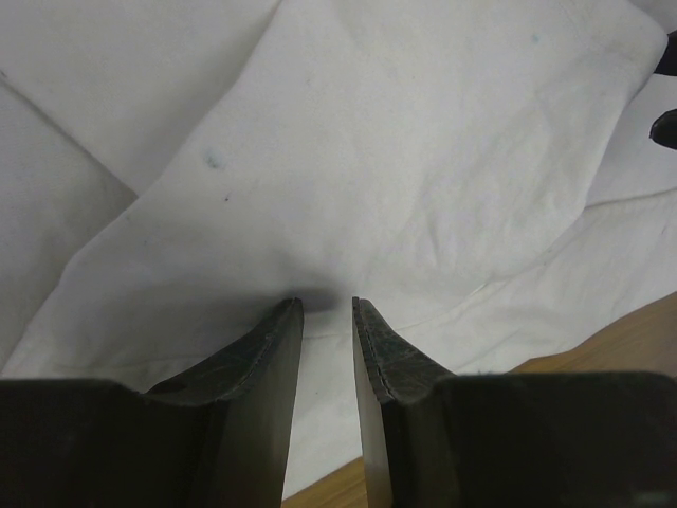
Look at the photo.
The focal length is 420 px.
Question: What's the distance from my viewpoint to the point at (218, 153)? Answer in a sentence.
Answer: The estimated depth of the point at (218, 153) from the camera is 10.5 cm.

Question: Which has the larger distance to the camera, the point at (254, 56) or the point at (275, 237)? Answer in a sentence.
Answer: Between the point at (254, 56) and the point at (275, 237), the more distant from the lens is the point at (275, 237).

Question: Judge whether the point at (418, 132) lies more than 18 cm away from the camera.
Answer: no

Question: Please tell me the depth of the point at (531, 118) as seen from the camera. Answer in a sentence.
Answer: The range from the camera to the point at (531, 118) is 15.3 cm.

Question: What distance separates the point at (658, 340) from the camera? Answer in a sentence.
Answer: The camera sees the point at (658, 340) at a depth of 43.8 cm.

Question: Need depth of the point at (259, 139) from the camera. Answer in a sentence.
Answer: The camera sees the point at (259, 139) at a depth of 11.0 cm.

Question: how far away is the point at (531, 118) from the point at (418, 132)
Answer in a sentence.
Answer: The Euclidean distance from the point at (418, 132) to the point at (531, 118) measures 4.8 cm.

